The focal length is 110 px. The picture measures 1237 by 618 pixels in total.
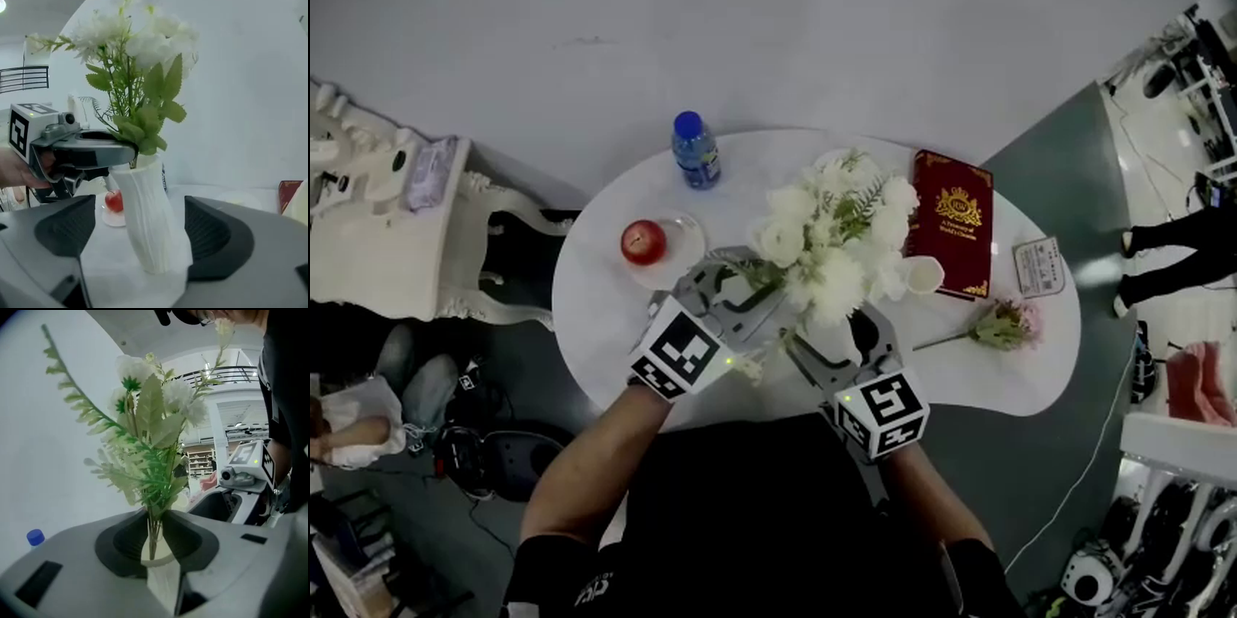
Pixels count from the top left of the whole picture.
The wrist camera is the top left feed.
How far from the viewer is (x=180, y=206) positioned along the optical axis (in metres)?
0.382

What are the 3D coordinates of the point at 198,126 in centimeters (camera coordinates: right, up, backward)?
(16.9, 10.2, -41.2)

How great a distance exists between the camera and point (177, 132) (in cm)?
46.9

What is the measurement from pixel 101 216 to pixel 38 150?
0.373 m

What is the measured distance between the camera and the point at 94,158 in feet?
0.385

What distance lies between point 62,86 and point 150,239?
6.645ft

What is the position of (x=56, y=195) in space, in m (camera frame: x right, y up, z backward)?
(-0.154, -0.073, -0.140)

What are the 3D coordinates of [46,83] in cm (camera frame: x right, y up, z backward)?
(-313.3, 203.4, -204.2)

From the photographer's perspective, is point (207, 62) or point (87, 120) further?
point (87, 120)

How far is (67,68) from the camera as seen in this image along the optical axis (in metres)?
0.932

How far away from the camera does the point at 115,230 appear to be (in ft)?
1.023

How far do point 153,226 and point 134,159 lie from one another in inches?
4.15

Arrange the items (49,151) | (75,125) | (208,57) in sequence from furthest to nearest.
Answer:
1. (208,57)
2. (75,125)
3. (49,151)

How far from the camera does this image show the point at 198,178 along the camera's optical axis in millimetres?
478

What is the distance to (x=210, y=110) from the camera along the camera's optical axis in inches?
14.41

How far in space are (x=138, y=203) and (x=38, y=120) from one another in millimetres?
172

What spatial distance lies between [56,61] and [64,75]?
800 millimetres

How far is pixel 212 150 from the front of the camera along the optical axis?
41.1 centimetres

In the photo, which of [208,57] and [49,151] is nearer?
[49,151]

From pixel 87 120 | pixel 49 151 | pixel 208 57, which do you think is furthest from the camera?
pixel 87 120

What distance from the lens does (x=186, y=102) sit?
1.324 feet

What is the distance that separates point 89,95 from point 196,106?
2.890 feet

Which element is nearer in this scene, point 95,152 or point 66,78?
point 95,152
